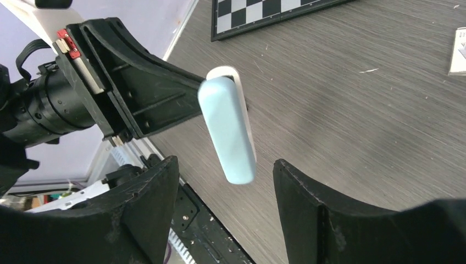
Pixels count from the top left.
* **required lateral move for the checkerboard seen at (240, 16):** right
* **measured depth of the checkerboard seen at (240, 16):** 474 mm
